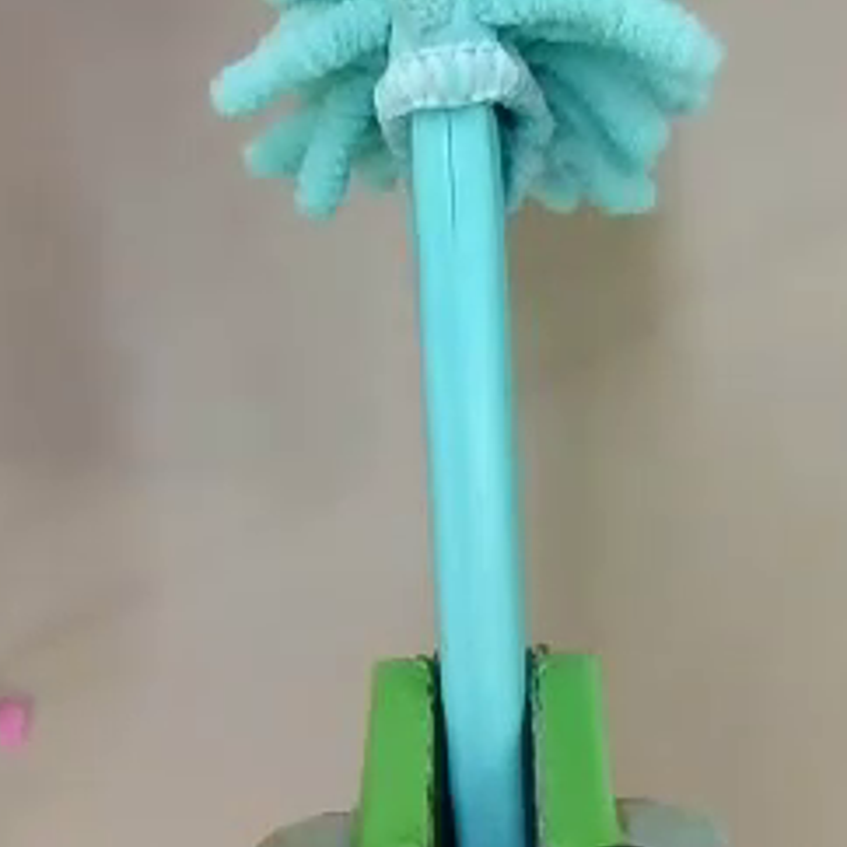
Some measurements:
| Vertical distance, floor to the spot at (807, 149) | 0.000 meters |
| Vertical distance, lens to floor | 0.398 meters |
